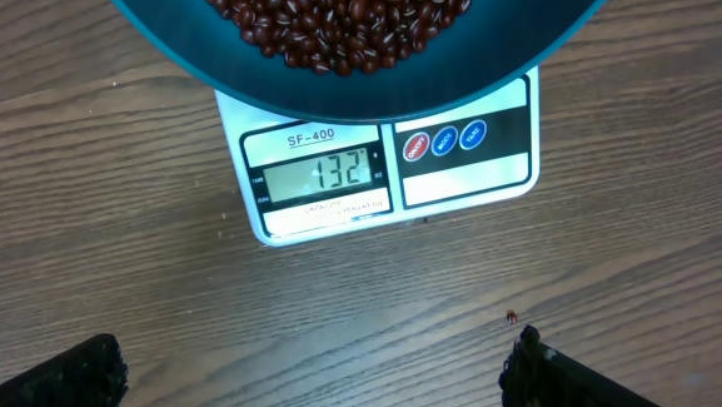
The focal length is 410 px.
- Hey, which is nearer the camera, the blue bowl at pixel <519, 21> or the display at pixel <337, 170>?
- The blue bowl.
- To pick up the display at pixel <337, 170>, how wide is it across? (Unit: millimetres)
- About 17 millimetres across.
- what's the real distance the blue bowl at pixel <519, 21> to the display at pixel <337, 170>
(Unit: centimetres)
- About 10.0 centimetres, straight-line.
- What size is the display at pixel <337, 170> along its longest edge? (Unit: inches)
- Around 2.0 inches, longest side.
